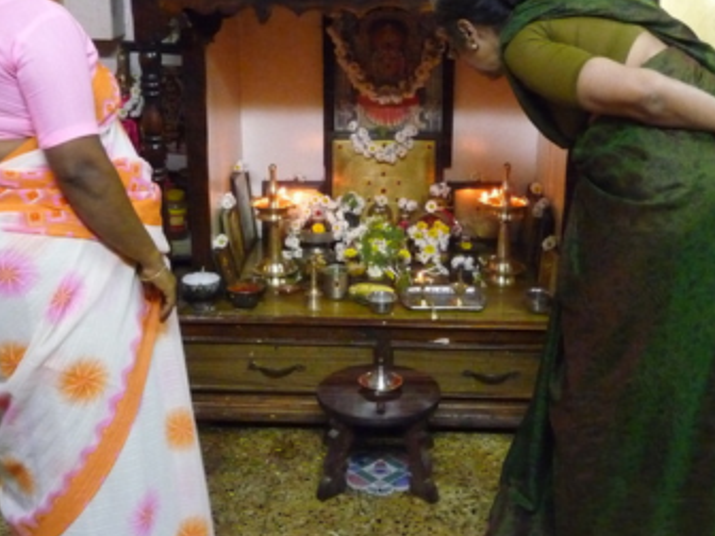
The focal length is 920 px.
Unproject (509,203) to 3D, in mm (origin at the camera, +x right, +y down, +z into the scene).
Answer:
(529, -226, 3200)

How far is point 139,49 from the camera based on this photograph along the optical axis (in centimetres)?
267

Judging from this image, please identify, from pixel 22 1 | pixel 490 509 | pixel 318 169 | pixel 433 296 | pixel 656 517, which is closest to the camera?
pixel 22 1

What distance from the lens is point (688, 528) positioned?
80.1 inches

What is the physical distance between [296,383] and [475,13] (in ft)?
4.56

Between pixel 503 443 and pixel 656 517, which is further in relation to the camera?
pixel 503 443

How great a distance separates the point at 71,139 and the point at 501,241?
1.87 metres

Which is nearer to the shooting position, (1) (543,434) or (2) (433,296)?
(1) (543,434)

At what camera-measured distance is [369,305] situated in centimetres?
292

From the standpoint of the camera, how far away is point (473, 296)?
2.96m

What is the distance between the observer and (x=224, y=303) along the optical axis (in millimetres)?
2947

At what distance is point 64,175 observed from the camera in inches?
63.5

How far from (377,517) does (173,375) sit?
857mm

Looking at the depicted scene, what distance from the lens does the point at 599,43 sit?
73.2 inches

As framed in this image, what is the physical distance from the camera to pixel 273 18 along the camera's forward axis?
336 cm

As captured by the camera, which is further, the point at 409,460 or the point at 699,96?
the point at 409,460

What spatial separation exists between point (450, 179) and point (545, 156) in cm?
38

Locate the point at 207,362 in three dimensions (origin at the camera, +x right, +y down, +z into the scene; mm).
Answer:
(-471, 296, 2917)

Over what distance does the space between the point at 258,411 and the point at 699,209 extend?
5.14ft

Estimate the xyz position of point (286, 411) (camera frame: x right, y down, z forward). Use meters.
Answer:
(-0.22, 0.44, 2.89)

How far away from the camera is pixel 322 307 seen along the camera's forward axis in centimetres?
293

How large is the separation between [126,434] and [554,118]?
3.63 feet

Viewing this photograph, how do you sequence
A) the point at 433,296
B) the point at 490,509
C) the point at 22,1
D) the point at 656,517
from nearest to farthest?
1. the point at 22,1
2. the point at 656,517
3. the point at 490,509
4. the point at 433,296
